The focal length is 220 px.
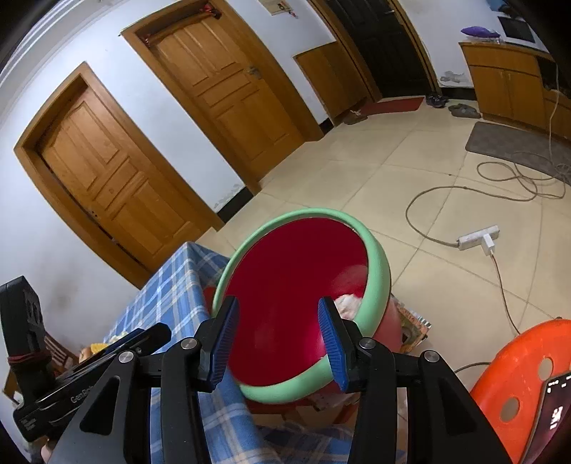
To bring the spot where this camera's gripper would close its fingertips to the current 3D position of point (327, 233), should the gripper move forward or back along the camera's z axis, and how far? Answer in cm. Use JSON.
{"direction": "forward", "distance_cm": 17.0}

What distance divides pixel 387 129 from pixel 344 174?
66.0cm

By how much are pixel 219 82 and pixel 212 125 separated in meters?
0.52

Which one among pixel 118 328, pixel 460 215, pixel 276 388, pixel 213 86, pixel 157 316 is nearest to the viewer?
pixel 276 388

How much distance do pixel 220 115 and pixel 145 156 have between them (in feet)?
2.51

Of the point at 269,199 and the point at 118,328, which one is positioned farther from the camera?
the point at 269,199

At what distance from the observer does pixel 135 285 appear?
162.9 centimetres

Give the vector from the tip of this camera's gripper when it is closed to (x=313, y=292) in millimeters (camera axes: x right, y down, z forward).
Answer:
(59, 55, 270)

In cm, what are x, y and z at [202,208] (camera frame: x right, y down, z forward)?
(-65.1, -29.4, 174.6)

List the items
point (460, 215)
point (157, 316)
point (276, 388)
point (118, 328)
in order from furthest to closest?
point (460, 215), point (118, 328), point (157, 316), point (276, 388)

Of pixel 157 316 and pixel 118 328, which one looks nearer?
pixel 157 316

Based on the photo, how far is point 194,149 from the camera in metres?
1.54

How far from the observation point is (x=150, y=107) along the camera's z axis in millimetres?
1230

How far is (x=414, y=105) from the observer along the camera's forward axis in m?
1.53

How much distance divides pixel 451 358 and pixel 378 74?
280.1 cm

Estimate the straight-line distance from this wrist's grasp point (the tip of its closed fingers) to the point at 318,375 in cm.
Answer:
6.8

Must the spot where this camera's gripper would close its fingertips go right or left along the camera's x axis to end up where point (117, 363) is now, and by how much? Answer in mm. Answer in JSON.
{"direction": "left", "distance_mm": 63}

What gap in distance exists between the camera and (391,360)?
2.55 inches

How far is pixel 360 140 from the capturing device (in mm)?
1573

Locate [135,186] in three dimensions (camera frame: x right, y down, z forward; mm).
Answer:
(-1276, -503, 1581)

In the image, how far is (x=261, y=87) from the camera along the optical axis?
1.78 m

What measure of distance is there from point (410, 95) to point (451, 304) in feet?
7.88

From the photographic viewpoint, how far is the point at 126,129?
3.944 feet

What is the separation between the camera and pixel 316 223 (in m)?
0.30

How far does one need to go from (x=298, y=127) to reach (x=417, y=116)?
1236 mm

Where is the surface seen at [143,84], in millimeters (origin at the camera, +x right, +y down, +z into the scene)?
(-1064, -1231, 1118)

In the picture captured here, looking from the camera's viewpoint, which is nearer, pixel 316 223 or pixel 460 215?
pixel 316 223
